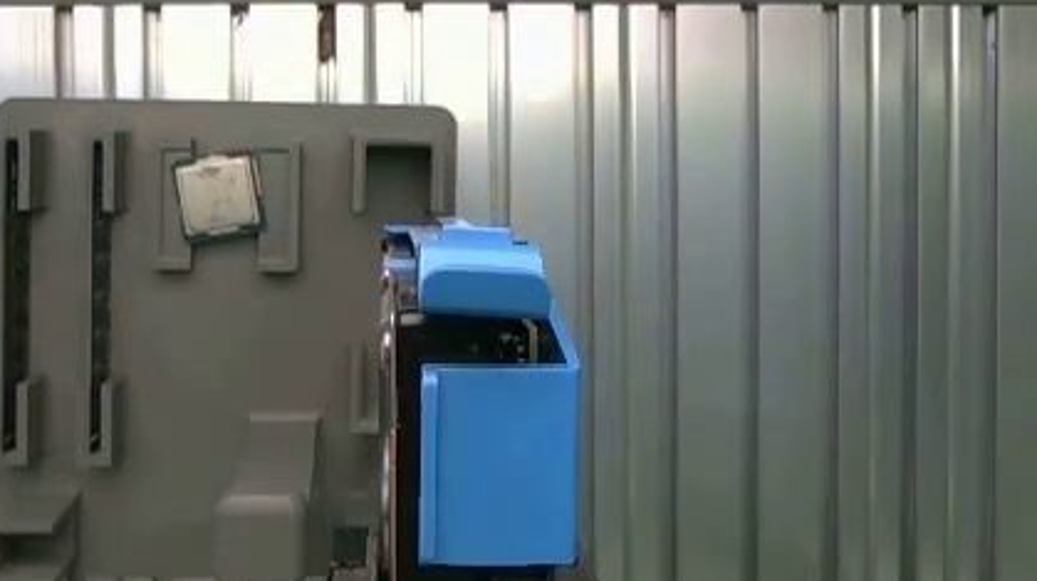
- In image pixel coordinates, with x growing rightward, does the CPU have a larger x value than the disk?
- no
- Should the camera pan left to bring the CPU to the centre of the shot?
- yes
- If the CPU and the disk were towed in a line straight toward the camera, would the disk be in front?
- yes
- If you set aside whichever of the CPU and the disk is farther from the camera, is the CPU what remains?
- no
